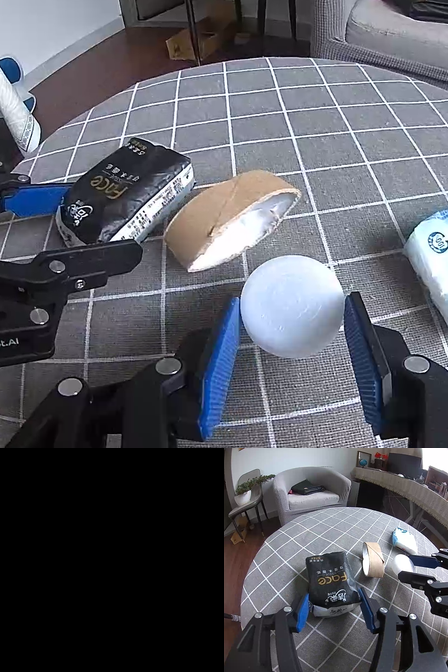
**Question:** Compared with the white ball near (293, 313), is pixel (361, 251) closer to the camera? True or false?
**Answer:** false

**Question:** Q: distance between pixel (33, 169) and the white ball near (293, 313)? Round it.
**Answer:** roughly 23 cm

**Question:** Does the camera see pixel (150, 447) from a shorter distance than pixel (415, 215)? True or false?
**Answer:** true

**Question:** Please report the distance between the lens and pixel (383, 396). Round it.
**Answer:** roughly 6 cm

